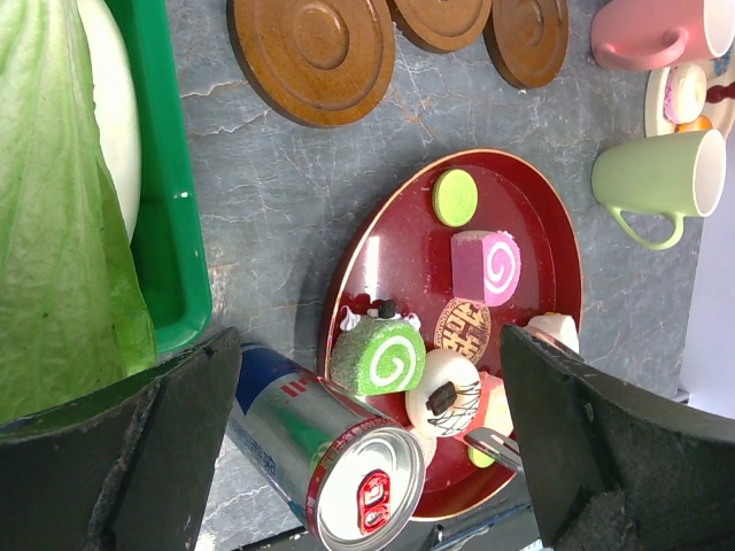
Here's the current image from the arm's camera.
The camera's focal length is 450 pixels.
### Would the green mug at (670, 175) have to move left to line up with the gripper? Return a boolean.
true

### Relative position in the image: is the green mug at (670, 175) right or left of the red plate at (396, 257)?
right

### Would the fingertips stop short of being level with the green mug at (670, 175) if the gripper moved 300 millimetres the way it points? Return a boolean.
false

